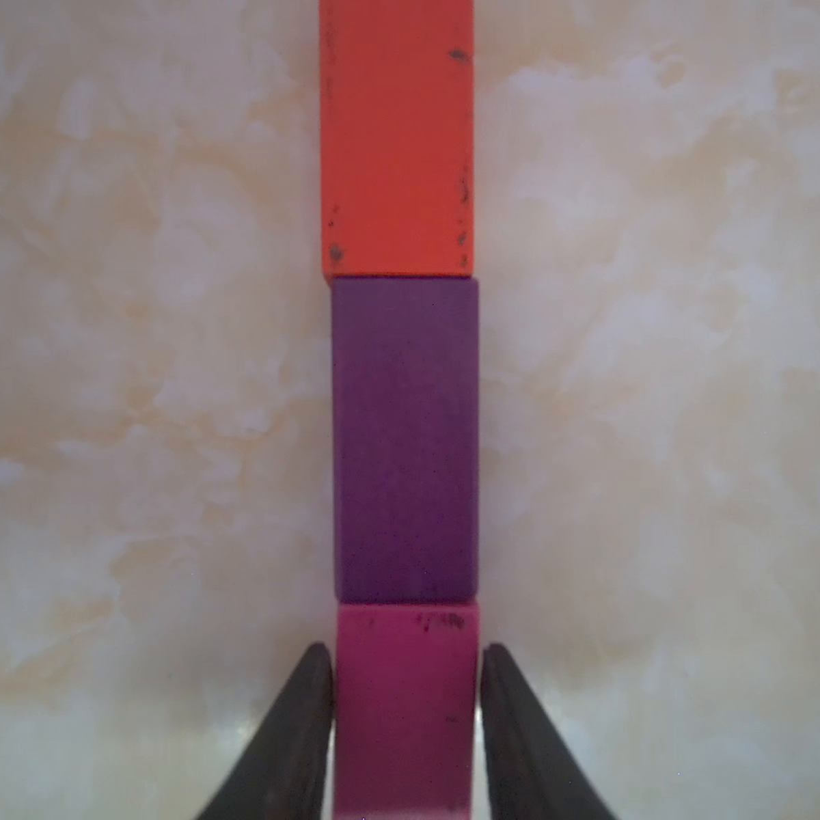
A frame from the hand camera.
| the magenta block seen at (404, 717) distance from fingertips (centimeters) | 0.9 |
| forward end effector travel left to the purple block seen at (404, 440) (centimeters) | 1.4 |
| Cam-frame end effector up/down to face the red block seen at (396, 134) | up |
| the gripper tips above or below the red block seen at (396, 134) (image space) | below |
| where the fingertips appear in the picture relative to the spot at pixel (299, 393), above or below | below |
